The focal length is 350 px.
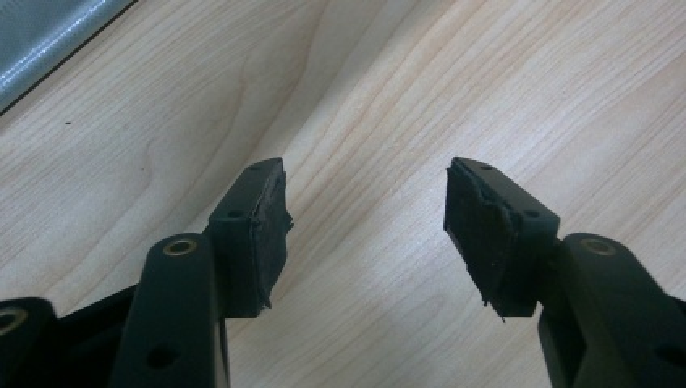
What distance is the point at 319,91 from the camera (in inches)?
5.96

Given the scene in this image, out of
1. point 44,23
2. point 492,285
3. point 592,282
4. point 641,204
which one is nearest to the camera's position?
point 592,282

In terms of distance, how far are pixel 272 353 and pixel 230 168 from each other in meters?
0.08

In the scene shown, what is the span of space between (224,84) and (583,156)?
0.16 m

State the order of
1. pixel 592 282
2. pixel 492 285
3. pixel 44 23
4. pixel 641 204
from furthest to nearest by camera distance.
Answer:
pixel 641 204
pixel 44 23
pixel 492 285
pixel 592 282

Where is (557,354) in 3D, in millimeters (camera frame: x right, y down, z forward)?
(42, 32, 68)

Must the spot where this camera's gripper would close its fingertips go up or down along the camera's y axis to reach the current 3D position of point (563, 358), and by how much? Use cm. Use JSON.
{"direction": "down", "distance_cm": 3.0}

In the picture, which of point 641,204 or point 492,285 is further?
point 641,204

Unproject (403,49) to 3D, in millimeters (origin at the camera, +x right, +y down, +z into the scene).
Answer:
(27, -64, 154)

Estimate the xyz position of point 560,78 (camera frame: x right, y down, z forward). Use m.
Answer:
(0.099, -0.053, 0.159)

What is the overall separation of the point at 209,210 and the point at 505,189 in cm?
11.4

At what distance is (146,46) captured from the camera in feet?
0.48

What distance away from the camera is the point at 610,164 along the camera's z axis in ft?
0.53

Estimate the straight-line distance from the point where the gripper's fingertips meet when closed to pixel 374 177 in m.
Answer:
0.04

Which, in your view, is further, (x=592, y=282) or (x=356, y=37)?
(x=356, y=37)

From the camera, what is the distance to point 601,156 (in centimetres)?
16.0

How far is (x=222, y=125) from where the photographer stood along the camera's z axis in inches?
5.84

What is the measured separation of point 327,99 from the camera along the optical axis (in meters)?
0.15

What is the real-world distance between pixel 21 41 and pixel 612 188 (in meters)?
0.26

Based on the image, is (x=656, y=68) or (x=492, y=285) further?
(x=656, y=68)

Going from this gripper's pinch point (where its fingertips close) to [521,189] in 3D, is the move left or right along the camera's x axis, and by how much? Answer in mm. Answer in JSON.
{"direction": "right", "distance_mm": 34}

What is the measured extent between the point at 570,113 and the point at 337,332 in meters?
0.14

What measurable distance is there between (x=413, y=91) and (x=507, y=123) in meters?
0.04

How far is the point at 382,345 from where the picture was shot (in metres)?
0.15

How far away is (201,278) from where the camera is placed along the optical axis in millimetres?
66

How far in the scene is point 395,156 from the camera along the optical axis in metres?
0.15

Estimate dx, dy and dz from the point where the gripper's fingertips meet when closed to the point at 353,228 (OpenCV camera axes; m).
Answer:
(-0.005, 0.013, 0.040)
